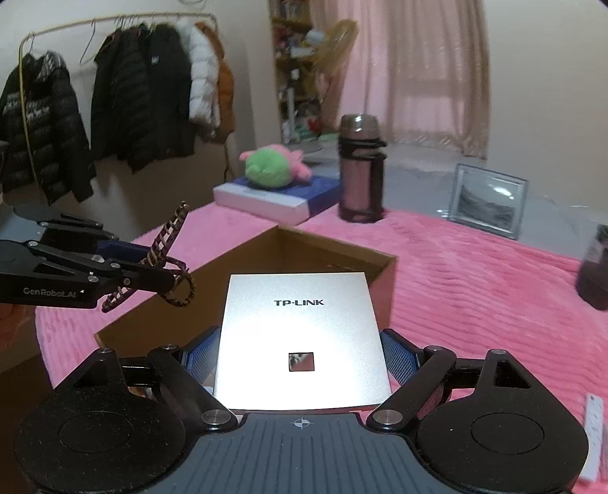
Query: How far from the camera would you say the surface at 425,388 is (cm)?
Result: About 6.5 centimetres.
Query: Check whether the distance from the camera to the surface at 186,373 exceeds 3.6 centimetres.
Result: Yes.
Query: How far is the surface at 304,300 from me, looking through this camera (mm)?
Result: Roughly 145 millimetres from the viewpoint.
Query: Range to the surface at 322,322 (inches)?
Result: About 5.3 inches from the camera.
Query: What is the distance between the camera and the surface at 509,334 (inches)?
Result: Maybe 14.2 inches.
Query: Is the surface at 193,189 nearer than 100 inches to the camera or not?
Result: Yes.
